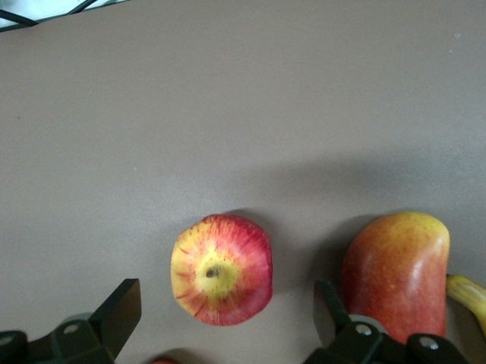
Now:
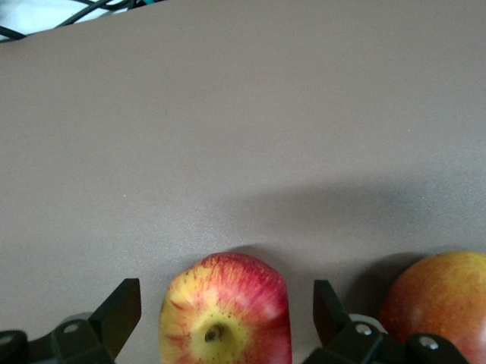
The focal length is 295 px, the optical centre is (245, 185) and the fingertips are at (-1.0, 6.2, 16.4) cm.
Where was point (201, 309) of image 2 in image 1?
[203, 253]
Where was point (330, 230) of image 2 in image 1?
[308, 196]
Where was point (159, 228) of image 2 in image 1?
[166, 195]
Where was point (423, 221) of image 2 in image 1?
[383, 189]
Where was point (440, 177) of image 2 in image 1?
[399, 152]
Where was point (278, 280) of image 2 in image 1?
[262, 233]
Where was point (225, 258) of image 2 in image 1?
[221, 217]
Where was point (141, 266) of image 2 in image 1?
[151, 227]
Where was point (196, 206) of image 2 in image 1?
[196, 177]
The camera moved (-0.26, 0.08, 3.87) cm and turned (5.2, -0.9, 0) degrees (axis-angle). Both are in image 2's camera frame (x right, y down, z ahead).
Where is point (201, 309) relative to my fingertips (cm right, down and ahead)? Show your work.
Match in image 1: (203, 253)
Lens distortion: small
Without the rotation = (203, 253) rotated by (-5.2, 0.9, 0) degrees = (207, 282)
Shift in y = 282 - 309 = -27 px
Pixels from centre = 282 - 185 = 97 px
Depth = (focal length · move down - pixels from centre · move ahead) / shift = (295 · 0.08 - 97 · 3.87) / (-27) = (23.6 - 375.39) / (-27) = -351.79 / (-27) = 13.0 cm
Right of the camera = (x - centre x) · depth / focal length = (201 - 245) · 13.0 / 295 = -1.9 cm
Down from the camera = (y - centre y) · depth / focal length = (309 - 185) · 13.0 / 295 = 5.5 cm
From the fingertips = (right, down, depth) - fingertips = (-1.9, 5.5, 13.0) - (-1.0, 6.2, 16.4) = (-0.9, -0.7, -3.4) cm
Would closing now pinch that exact spot? maybe
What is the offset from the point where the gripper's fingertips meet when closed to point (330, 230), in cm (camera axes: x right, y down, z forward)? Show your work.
Match in image 1: (308, 196)
Lens distortion: small
Without the rotation = (308, 196) rotated by (-5.2, 0.9, 0) degrees = (313, 223)
Shift in x = 313 - 330 = -17 px
Pixels from centre = 313 - 245 = 68 px
Depth = (focal length · move right - pixels from centre · move ahead) / shift = (295 · (-0.26) - 68 · 3.87) / (-17) = (-76.7 - 263.16) / (-17) = -339.86 / (-17) = 20.0 cm
Right of the camera = (x - centre x) · depth / focal length = (330 - 245) · 20.0 / 295 = 5.8 cm
Down from the camera = (y - centre y) · depth / focal length = (230 - 185) · 20.0 / 295 = 3.1 cm
From the fingertips = (right, down, depth) - fingertips = (5.8, 3.1, 20.0) - (-1.0, 6.2, 16.4) = (6.8, -3.1, 3.6) cm
Would closing now pinch that exact spot? no
